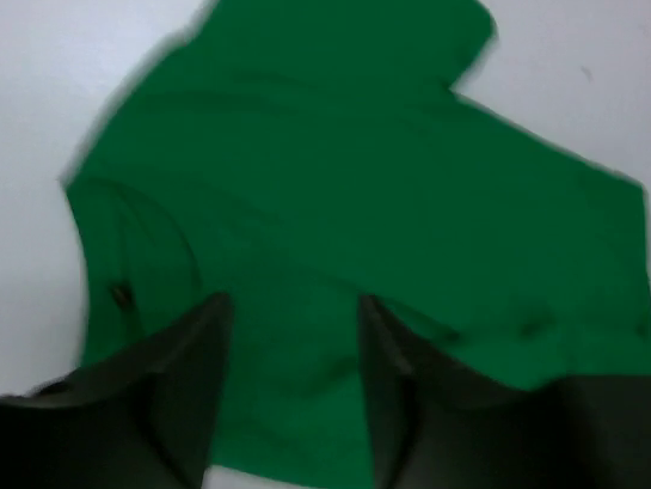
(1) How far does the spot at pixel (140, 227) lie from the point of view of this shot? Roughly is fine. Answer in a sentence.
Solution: Looking through the camera, the spot at pixel (140, 227) is about 30 cm away.
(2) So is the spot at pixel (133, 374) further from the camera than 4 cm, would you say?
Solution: yes
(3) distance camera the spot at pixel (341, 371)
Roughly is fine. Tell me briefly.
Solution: The depth of the spot at pixel (341, 371) is 37 cm.
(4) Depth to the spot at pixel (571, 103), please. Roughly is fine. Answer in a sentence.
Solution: The image puts the spot at pixel (571, 103) at a depth of 42 cm.
